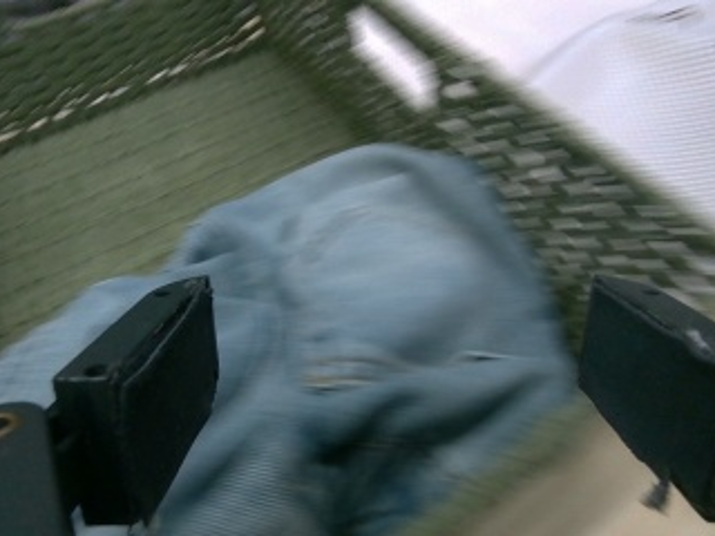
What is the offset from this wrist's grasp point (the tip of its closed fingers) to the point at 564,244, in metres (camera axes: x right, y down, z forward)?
(0.085, -0.018, 0.109)

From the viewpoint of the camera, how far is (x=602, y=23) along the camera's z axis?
14.46 inches

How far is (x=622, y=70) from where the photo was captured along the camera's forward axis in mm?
339

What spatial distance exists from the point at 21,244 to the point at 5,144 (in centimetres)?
10.0

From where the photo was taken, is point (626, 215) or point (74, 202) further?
point (74, 202)

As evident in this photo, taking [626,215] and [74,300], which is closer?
[626,215]

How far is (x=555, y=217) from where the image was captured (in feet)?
0.727

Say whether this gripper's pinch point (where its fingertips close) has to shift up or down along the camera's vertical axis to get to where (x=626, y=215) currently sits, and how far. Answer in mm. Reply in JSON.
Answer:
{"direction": "up", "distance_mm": 28}

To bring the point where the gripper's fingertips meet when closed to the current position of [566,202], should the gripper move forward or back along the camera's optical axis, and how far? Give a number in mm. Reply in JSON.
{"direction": "forward", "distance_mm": 99}

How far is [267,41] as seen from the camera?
1.311 feet

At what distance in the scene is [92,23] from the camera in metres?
0.340

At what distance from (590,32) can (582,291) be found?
24.6 cm

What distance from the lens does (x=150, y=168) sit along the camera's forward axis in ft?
1.090

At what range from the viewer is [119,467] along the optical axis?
65 millimetres

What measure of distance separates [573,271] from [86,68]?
35.9cm

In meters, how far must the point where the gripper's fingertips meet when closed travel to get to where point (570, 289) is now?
0.147

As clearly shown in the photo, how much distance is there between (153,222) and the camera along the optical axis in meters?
0.307

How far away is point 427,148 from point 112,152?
0.223 meters

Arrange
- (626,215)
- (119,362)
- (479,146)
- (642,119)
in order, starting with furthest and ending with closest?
(642,119) → (479,146) → (626,215) → (119,362)

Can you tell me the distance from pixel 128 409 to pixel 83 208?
0.297 metres

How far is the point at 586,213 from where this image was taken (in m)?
0.206

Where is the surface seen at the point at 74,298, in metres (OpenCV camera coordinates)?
(-0.163, 0.017, 0.279)

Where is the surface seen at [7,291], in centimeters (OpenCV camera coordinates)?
(-20.5, 1.4, 28.4)

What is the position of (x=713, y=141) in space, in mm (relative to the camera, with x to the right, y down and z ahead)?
(223, -79, 299)

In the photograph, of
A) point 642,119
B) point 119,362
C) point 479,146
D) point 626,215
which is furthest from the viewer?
point 642,119

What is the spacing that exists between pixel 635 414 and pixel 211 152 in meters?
0.315
